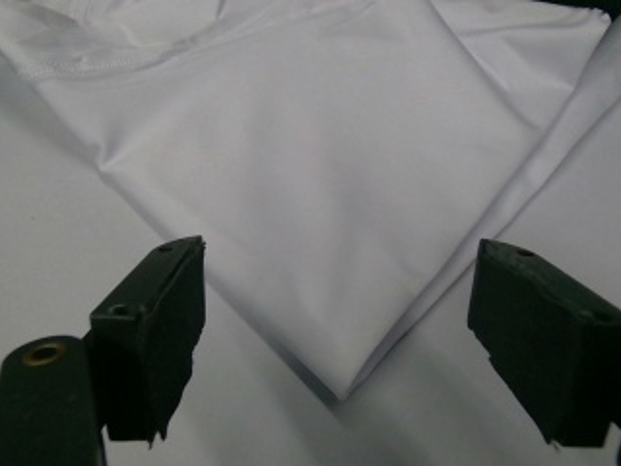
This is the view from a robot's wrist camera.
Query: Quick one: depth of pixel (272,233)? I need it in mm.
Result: 140 millimetres
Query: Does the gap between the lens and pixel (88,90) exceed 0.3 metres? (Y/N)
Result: N
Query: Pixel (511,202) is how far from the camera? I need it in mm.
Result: 146 millimetres
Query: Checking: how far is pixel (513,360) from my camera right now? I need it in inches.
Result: 3.3 inches
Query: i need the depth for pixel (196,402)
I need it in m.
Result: 0.120 metres
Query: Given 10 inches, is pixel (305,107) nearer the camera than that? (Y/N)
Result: Y
